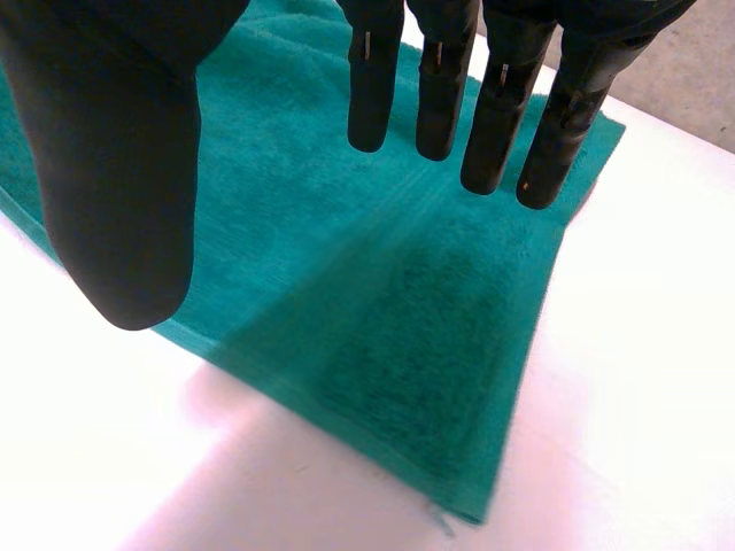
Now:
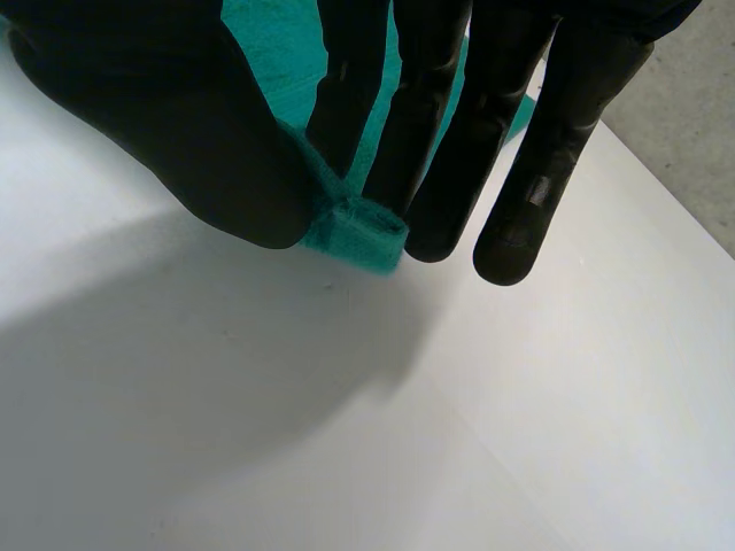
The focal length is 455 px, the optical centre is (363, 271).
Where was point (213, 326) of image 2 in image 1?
[361, 471]
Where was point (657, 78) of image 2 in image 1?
[680, 50]
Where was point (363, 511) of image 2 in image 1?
out of view
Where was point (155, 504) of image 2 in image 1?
out of view
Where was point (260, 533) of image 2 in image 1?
out of view
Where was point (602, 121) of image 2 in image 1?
[635, 107]
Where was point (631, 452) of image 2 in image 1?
out of view
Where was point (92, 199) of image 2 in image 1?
[224, 380]
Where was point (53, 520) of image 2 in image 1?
out of view
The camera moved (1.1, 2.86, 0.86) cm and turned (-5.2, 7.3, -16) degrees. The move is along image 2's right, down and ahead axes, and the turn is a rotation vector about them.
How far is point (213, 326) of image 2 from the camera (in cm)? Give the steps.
Same point in image 1: (361, 471)
Lens distortion: small
Without the rotation = (361, 471) rotated by (5.2, -7.3, 16) degrees = (256, 411)
Shift in y = 411 − 326 = 85 px
Pixels from centre = 411 − 271 = 140 px
Depth = (focal length × move down − pixels from centre × move ahead) / shift = (455 × 2.86 − 140 × 0.86) / 85 = (1301.3 − 120.4) / 85 = 1180.9 / 85 = 13.9 cm
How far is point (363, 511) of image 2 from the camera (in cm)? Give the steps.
Same point in image 1: out of view, so can't triangulate
Estimated depth ≈ 13.2 cm
